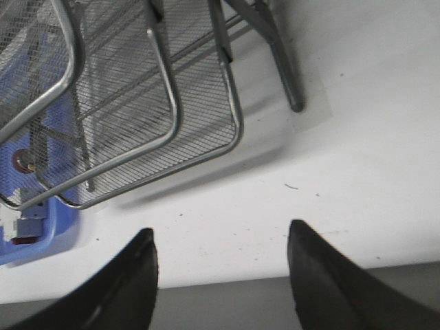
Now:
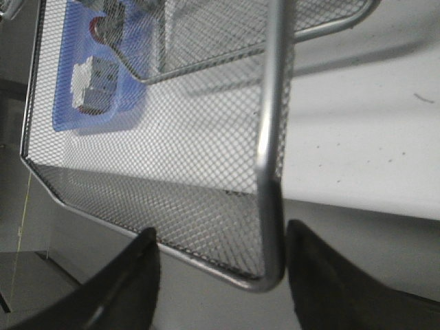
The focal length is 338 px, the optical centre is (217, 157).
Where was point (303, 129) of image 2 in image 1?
[221, 222]
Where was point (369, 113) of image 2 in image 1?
[262, 202]
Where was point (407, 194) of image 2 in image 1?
hidden
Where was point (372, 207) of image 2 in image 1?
[283, 274]
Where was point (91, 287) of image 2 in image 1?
on the gripper
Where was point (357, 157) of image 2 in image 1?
[262, 236]
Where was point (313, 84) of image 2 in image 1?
[219, 186]
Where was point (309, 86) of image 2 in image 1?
[217, 188]
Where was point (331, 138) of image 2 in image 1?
[242, 225]
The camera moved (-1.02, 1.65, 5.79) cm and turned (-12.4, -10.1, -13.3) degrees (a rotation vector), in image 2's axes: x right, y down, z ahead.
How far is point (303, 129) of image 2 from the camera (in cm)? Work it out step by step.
In image 1: (221, 222)
Lens distortion: small
Corrected for the turn = (221, 222) rotated by (12.4, 10.1, 13.3) degrees = (274, 155)
Parallax in x = 274 - 303 = -29 px
Pixels from centre = 274 - 217 = 57 px
Depth = (focal length * move right - pixels from centre * move ahead) / parallax = (338 * (-1.02) - 57 * 5.79) / (-29) = (-344.76 - 330.03) / (-29) = -674.79 / (-29) = 23.3 cm
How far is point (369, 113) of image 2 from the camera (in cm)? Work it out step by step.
In image 1: (262, 202)
Lens distortion: small
Corrected for the turn = (262, 202) rotated by (12.4, 10.1, 13.3) degrees = (320, 146)
Parallax in x = 320 - 369 = -49 px
Pixels from centre = 320 - 217 = 103 px
Depth = (focal length * move right - pixels from centre * move ahead) / parallax = (338 * (-1.02) - 103 * 5.79) / (-49) = (-344.76 - 596.37) / (-49) = -941.13 / (-49) = 19.2 cm
